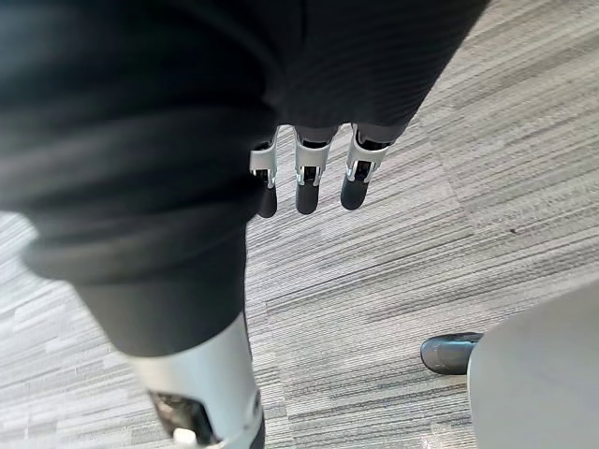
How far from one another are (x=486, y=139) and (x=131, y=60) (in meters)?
0.689

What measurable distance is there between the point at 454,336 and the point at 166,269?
0.585 m

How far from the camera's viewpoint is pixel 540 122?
53.1 centimetres

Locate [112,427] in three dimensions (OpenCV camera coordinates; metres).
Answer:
(-0.511, 0.543, 0.801)

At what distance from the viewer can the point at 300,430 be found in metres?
0.596

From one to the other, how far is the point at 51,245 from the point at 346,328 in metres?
0.607

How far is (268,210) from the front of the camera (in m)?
0.175

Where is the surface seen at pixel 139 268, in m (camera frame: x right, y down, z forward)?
(-0.026, 0.005, 0.048)

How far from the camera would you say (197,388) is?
0.059 meters

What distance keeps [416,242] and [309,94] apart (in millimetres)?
566

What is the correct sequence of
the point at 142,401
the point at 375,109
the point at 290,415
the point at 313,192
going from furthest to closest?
the point at 142,401 → the point at 290,415 → the point at 313,192 → the point at 375,109

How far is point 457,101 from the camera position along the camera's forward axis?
60.5 cm

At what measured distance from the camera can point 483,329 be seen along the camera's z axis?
1.647 feet

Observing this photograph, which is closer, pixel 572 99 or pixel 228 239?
pixel 228 239

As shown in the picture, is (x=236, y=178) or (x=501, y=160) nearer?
(x=236, y=178)

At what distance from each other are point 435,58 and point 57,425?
4.313 ft

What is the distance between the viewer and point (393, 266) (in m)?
0.588

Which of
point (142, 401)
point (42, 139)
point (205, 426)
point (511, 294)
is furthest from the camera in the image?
point (142, 401)

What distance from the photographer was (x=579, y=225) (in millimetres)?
477

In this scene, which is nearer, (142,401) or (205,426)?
(205,426)

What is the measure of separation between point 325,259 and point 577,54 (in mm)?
634

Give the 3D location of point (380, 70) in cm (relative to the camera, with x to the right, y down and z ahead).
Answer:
(2.1, -3.9, 6.7)

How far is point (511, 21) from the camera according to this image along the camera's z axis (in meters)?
0.594
